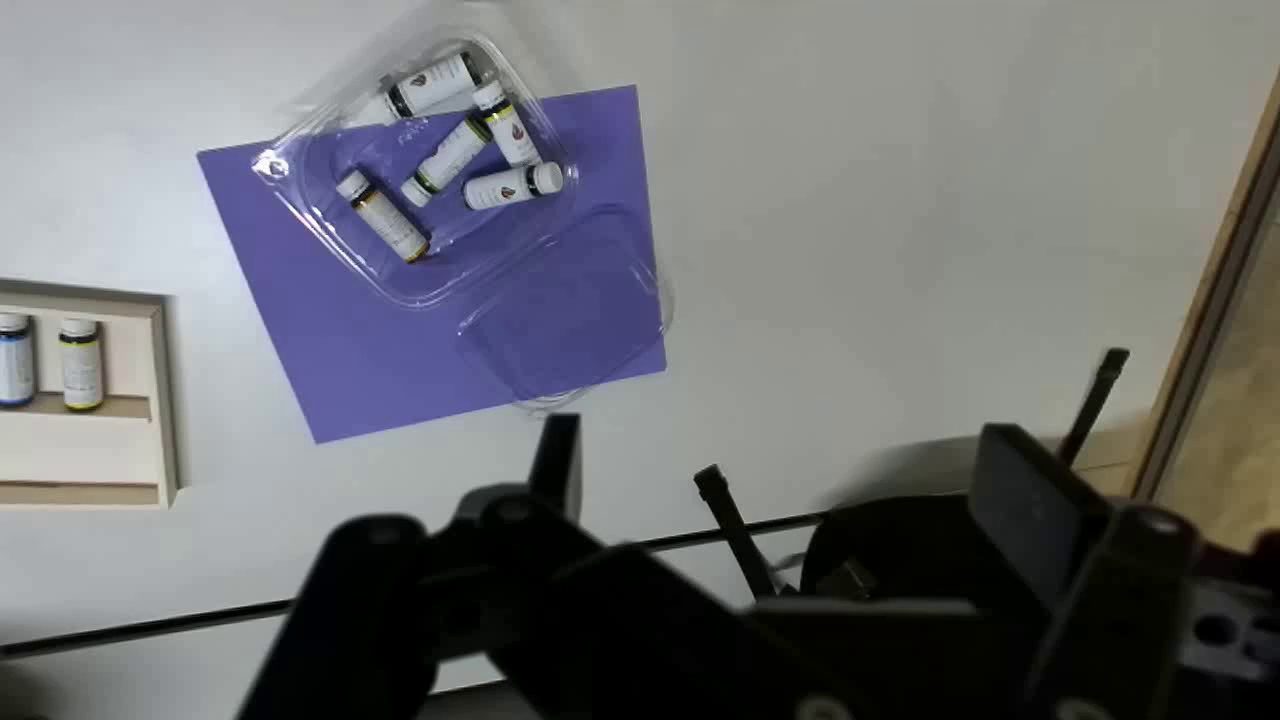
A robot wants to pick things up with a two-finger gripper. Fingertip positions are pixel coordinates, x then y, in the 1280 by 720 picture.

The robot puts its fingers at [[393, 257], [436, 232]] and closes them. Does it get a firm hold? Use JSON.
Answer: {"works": true}

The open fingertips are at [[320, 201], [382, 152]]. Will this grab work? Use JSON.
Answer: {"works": true}

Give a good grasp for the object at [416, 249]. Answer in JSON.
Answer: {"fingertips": [[343, 170], [423, 260]]}

